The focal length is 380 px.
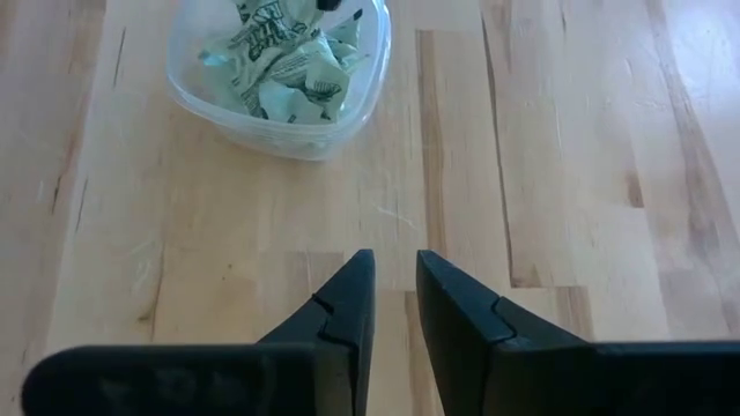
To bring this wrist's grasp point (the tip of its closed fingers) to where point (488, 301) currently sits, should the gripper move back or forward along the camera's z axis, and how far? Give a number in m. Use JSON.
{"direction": "back", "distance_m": 0.037}

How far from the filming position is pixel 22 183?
0.18m

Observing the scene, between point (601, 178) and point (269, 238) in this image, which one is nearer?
point (269, 238)

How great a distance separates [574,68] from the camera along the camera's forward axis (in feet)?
0.77

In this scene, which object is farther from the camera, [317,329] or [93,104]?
[93,104]

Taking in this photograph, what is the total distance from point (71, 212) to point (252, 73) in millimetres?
117

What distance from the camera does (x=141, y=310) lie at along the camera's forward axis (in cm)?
17.5

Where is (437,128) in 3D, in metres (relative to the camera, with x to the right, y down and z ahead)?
(0.040, -0.045, 0.215)

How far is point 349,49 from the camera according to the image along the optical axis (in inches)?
6.91

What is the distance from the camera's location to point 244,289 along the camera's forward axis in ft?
0.60

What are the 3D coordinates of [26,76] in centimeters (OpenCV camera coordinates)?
(-17.8, -6.8, 19.5)

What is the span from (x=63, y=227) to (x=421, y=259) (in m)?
0.18

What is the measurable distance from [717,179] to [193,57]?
318mm

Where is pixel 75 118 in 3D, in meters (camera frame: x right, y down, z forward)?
(-0.150, -0.046, 0.193)

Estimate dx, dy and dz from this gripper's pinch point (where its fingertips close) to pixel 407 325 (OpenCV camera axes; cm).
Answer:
(1.0, 4.0, 7.8)

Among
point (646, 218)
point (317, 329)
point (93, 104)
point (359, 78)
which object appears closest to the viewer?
point (317, 329)

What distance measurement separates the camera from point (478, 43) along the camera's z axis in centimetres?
23.2

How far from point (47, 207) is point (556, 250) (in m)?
0.26

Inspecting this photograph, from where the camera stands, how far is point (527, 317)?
0.07 meters

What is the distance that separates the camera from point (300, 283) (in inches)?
7.34

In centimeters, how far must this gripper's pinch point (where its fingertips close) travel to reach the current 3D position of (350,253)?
8.6

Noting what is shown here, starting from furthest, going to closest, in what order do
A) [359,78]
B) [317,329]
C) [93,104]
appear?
1. [93,104]
2. [359,78]
3. [317,329]

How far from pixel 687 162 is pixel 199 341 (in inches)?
11.54

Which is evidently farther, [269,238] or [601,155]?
[601,155]

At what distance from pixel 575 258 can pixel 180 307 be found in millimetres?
205

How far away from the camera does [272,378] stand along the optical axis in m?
0.04

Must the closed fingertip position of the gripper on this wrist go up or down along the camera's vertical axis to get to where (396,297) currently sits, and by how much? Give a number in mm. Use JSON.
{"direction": "down", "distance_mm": 27}
